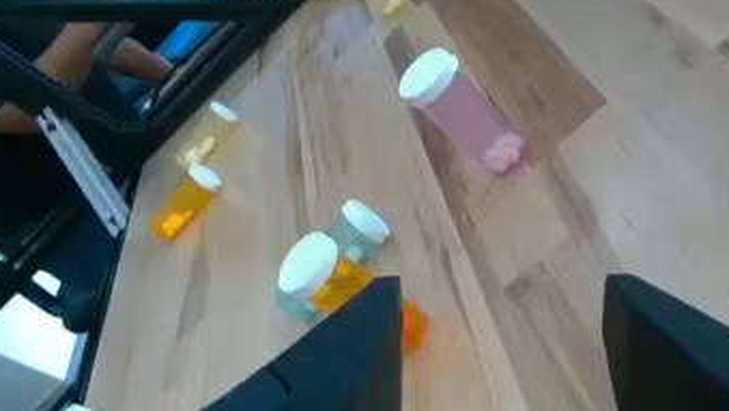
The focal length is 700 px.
What's the distance to the spot at (491, 41) from the camera position? Answer in cm. 39.0
Estimate depth: the spot at (370, 91). Answer in cm. 46.7
Hey, which is nearer the camera, the spot at (555, 401) or the spot at (153, 199)? spot at (555, 401)
Between the spot at (555, 401) and the spot at (474, 95), how far is it? Answer in cm. 12.9
